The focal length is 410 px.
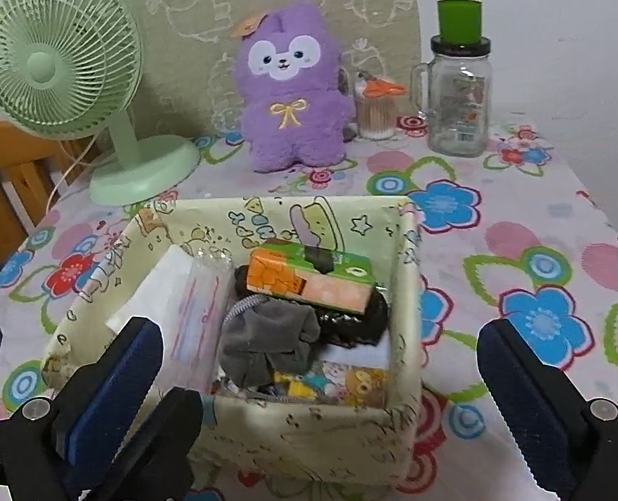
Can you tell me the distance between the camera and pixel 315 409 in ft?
0.507

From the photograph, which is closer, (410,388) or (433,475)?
(410,388)

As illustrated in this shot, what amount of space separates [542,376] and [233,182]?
45.4cm

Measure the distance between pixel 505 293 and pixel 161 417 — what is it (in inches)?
11.18

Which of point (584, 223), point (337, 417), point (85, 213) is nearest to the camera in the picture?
point (337, 417)

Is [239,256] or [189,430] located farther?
[239,256]

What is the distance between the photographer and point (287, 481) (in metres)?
0.220

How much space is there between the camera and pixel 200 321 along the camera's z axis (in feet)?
0.786

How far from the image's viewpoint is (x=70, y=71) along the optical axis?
0.342 meters

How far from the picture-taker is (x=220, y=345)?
8.89 inches

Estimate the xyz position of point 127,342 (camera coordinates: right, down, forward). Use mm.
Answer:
(-47, 25, 98)

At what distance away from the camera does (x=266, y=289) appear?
24.1 centimetres

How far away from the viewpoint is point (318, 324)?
0.228 meters

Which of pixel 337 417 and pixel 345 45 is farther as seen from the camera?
pixel 345 45

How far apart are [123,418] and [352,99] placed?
496 millimetres

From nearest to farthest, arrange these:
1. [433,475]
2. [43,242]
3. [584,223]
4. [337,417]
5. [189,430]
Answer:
[189,430] → [337,417] → [433,475] → [584,223] → [43,242]

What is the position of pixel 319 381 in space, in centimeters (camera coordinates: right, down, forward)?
(0.5, 7.6, 23.0)

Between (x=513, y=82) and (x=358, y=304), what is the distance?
1.634 ft

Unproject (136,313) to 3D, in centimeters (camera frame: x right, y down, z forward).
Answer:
(-10.9, 4.2, 24.5)

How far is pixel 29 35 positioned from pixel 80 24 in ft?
0.206

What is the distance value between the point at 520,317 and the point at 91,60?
0.457m

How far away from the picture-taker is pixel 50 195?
0.696m

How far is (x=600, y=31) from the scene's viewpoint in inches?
17.82
